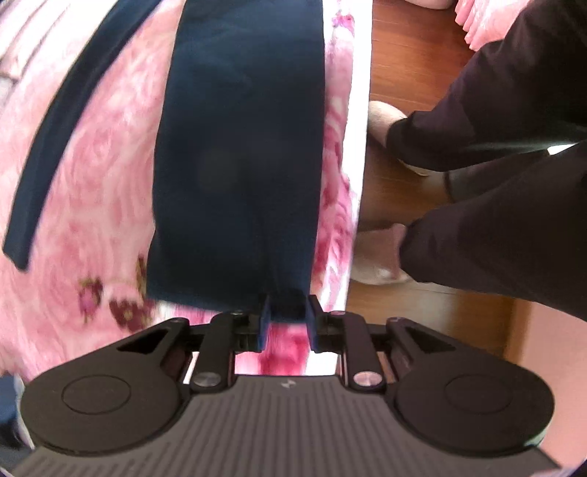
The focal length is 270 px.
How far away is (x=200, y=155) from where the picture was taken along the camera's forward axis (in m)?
0.21

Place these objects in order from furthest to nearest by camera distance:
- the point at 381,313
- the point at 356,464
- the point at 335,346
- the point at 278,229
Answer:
the point at 381,313
the point at 278,229
the point at 335,346
the point at 356,464

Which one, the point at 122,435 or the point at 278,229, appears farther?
the point at 278,229

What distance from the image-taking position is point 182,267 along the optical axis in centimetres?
20.3

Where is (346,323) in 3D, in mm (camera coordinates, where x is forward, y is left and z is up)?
(95, -20, -31)

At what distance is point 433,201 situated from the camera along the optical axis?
781mm

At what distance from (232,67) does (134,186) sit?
151 mm

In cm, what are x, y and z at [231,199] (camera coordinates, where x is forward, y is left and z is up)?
(20.5, 4.8, 3.1)

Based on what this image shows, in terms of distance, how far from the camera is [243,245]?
20.1cm

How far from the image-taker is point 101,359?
0.06m

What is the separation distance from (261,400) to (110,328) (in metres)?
0.23

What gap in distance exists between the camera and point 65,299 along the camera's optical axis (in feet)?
0.70

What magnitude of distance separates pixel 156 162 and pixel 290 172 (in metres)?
0.12

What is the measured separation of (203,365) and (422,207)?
0.85 m

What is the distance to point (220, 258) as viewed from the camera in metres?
0.20

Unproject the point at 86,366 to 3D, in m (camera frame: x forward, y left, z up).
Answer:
(0.053, 0.058, -0.036)

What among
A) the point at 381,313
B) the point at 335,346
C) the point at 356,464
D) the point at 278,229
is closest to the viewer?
the point at 356,464

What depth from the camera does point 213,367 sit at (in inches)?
2.60

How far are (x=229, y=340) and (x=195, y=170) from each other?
0.549 ft

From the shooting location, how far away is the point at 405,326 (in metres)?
0.09

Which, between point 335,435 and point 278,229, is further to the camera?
point 278,229

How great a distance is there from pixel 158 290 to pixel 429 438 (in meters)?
0.22

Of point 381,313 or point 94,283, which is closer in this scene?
point 94,283
